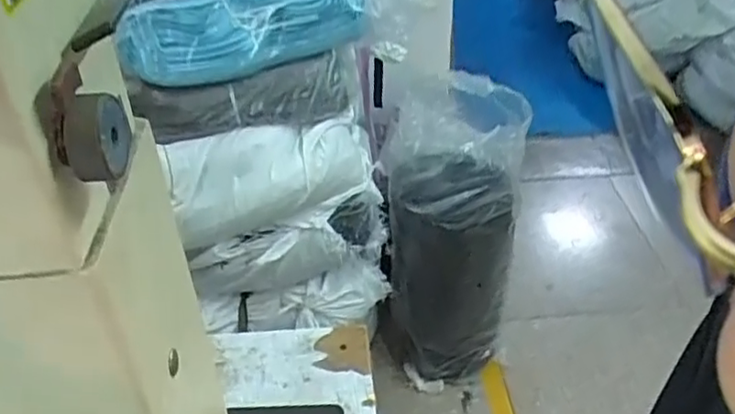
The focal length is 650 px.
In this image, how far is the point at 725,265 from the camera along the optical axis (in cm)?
217.7

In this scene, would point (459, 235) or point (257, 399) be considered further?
point (459, 235)

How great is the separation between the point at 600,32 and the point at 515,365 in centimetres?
140.1

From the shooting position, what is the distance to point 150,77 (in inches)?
45.53

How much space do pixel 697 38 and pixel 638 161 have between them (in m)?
0.426

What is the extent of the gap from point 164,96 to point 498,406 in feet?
3.360

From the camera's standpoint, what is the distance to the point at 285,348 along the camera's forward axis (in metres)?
0.819

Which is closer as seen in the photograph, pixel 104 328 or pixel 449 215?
pixel 104 328

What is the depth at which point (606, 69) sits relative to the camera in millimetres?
2414

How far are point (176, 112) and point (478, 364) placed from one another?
3.084 feet

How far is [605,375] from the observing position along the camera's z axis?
168.5cm

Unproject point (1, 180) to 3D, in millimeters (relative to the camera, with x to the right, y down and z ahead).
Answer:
(-149, -11, 266)

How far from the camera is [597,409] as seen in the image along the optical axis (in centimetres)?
158.0

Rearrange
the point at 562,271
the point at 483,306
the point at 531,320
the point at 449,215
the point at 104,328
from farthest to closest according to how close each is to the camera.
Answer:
the point at 562,271 → the point at 531,320 → the point at 483,306 → the point at 449,215 → the point at 104,328

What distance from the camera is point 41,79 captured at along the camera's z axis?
270 mm

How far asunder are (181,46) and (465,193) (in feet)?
1.894

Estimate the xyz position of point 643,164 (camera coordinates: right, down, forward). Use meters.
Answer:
(0.935, -0.144, 2.211)

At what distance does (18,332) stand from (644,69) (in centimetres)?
268.3

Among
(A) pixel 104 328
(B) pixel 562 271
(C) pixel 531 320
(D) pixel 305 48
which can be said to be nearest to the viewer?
(A) pixel 104 328

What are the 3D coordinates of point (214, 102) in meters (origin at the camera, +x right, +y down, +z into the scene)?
(-0.274, -0.188, 1.172)

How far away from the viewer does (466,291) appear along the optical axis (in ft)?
4.709

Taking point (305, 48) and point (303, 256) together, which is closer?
point (305, 48)

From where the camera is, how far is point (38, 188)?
0.896 ft
